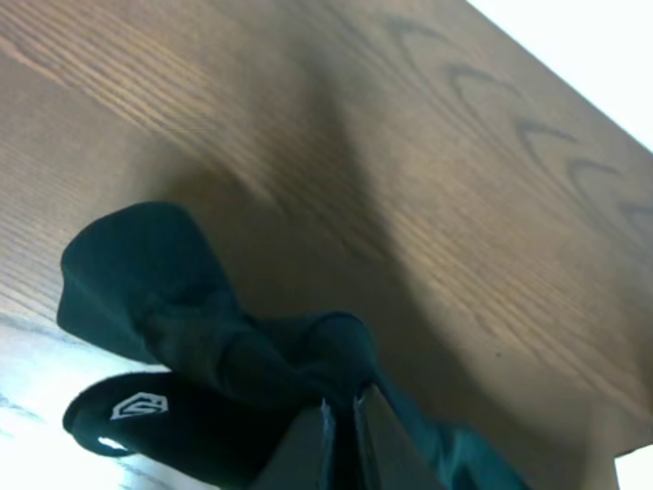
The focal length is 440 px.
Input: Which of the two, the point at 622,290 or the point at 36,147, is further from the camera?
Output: the point at 622,290
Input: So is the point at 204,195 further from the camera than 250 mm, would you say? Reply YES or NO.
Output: YES
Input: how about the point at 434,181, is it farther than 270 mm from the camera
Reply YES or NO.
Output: YES
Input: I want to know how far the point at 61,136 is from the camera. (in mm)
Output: 382 mm
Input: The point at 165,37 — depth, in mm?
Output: 417 mm
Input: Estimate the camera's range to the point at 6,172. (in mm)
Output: 367 mm
